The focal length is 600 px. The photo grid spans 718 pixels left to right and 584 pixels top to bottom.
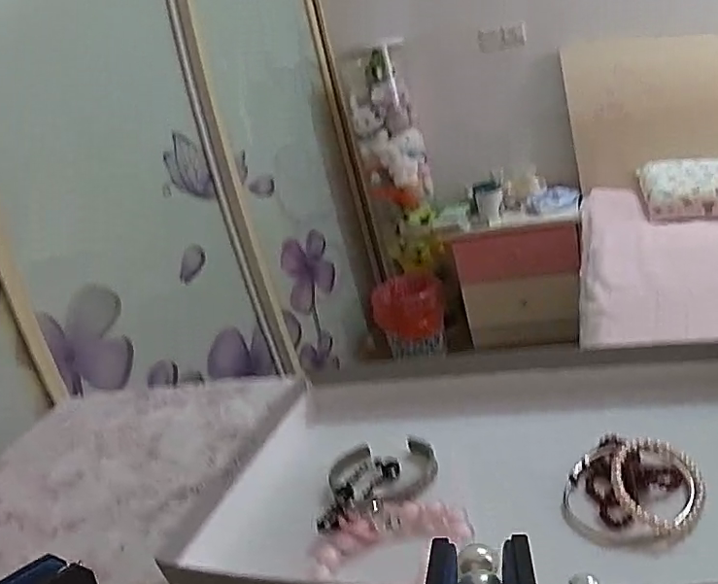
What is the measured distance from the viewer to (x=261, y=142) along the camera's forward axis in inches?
74.30

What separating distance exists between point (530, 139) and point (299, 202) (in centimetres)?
90.0

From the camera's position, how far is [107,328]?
1.259 m

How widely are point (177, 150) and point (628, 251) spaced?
4.036ft

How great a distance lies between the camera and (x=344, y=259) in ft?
7.596

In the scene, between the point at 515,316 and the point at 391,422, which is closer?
the point at 391,422

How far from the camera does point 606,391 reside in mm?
366

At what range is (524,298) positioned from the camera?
2.045 m

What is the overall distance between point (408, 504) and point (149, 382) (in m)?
1.170

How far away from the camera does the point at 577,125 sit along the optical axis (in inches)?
80.37

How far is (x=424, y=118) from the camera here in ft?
7.593

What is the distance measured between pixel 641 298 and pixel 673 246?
0.347 m

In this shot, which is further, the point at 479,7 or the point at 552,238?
the point at 479,7

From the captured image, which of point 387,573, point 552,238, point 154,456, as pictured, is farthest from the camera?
point 552,238

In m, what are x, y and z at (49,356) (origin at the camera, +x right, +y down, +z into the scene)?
(-0.598, 0.092, 1.035)

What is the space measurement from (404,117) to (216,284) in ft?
3.192

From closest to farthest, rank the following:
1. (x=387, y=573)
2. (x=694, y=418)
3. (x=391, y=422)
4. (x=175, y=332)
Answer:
(x=387, y=573) → (x=694, y=418) → (x=391, y=422) → (x=175, y=332)

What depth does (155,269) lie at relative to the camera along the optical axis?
56.41 inches

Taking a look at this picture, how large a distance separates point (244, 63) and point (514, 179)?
105.7 centimetres

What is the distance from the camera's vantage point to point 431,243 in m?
2.221

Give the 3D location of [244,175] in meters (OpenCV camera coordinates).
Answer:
(-0.350, -0.355, 1.770)

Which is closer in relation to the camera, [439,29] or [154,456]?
[154,456]

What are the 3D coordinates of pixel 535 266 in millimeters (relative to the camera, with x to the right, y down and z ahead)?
(596, -95, 1988)
